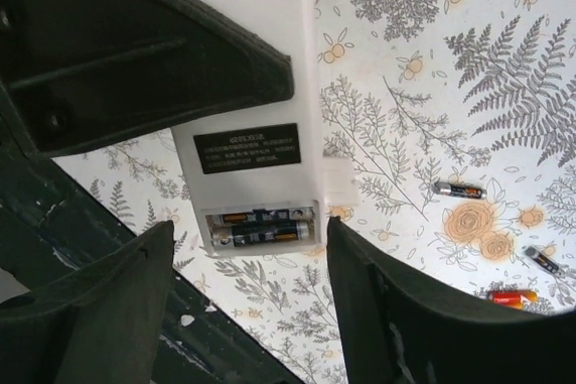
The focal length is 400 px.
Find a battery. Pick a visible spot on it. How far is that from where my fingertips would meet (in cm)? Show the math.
Where the fingertips would meet: pixel (250, 229), depth: about 14.9 cm
Battery: pixel (241, 235), depth: about 16.9 cm
Ahead = object depth - fingertip depth = 16.9 - 14.9 = 2.0 cm
Right of the fingertips: about -0.4 cm
Down from the fingertips: about 0.5 cm
Total distance = sqrt(ahead^2 + right^2 + down^2) = sqrt(2.0^2 + (-0.4)^2 + 0.5^2) = 2.1 cm
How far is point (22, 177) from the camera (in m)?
0.33
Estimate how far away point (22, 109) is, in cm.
10.8
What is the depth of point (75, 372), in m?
0.07
